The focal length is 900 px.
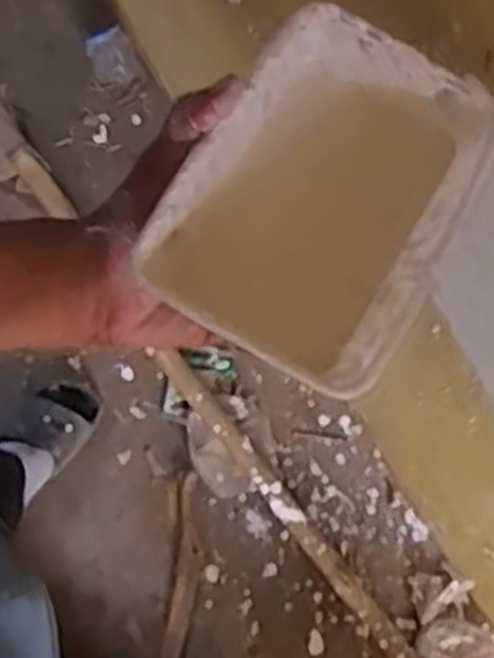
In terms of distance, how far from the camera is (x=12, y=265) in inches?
16.81

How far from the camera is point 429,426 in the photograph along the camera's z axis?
4.416ft

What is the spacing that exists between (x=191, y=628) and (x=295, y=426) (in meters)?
0.312

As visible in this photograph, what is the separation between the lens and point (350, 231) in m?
0.492

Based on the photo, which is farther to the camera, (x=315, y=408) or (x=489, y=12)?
(x=315, y=408)

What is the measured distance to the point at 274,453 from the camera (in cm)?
138.0

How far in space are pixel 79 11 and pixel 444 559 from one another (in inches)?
41.16

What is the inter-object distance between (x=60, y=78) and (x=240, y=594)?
0.888 metres

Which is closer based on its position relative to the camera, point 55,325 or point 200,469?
point 55,325

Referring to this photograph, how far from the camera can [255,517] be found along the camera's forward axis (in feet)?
4.416

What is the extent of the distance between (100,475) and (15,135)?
1.738ft

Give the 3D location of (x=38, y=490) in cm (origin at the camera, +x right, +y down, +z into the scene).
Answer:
(-28.7, 21.8, 132.7)

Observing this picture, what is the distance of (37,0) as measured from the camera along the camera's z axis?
1534 millimetres

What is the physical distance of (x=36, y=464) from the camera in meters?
1.315

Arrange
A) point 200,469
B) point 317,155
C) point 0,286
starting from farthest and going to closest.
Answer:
point 200,469
point 317,155
point 0,286

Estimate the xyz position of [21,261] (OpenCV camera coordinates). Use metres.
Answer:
(-0.104, -0.032, 0.427)

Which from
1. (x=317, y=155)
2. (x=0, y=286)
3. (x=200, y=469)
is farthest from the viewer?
(x=200, y=469)

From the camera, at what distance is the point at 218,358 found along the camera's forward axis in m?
1.398

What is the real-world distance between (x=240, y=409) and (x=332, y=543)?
0.231 meters

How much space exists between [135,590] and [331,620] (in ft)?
0.917

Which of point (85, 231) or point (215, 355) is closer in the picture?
point (85, 231)

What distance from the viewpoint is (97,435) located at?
1373 millimetres

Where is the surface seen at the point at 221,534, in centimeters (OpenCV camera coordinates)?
(-3.4, 28.9, 135.0)
